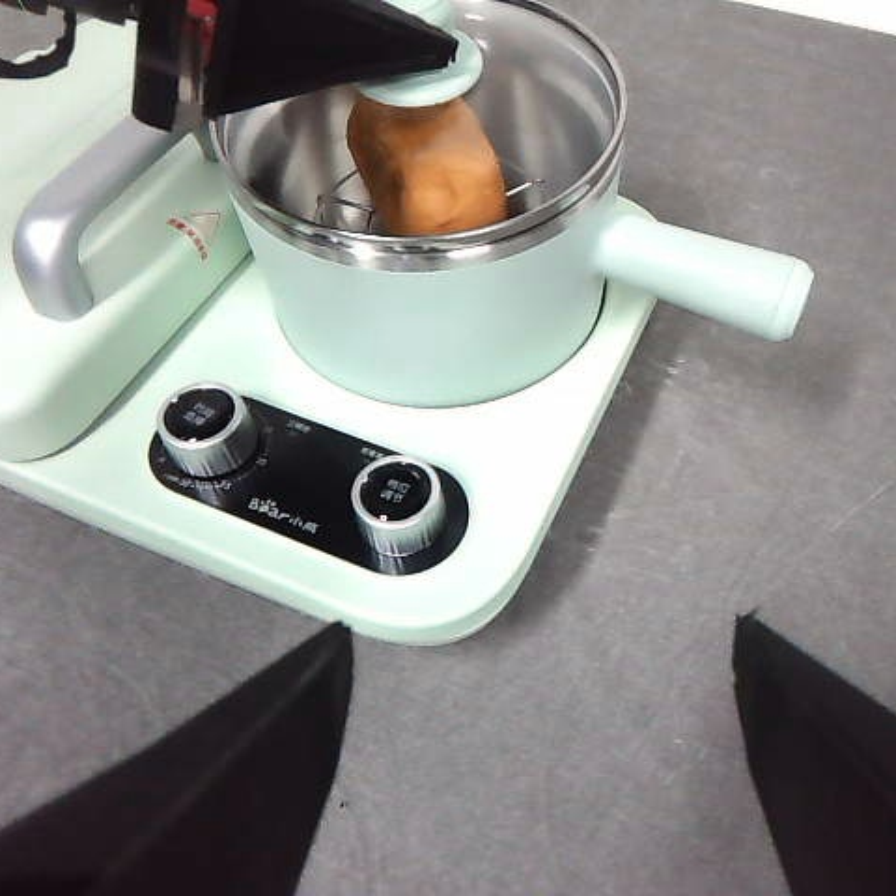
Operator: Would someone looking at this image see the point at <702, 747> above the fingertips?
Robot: no
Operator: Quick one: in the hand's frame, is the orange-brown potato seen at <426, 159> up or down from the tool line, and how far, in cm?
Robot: up by 6
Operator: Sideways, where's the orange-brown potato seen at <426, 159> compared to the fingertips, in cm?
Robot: left by 4
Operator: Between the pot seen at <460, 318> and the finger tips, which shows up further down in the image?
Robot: the finger tips
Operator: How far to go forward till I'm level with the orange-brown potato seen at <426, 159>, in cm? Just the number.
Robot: 24
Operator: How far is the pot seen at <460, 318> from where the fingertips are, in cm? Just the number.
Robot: 21
